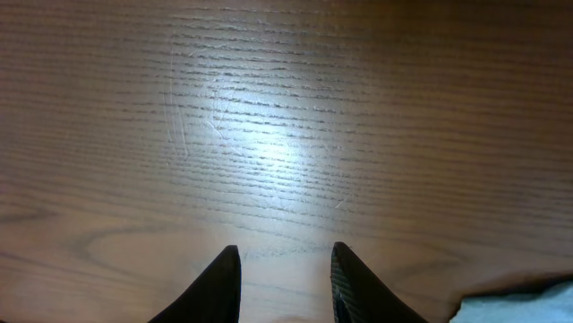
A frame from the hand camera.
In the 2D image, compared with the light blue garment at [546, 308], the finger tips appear higher.
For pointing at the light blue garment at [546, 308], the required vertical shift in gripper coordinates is down.
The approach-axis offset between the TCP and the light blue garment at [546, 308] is 0.07 m.
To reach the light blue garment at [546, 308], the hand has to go right.
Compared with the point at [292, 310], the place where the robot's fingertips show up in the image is higher.
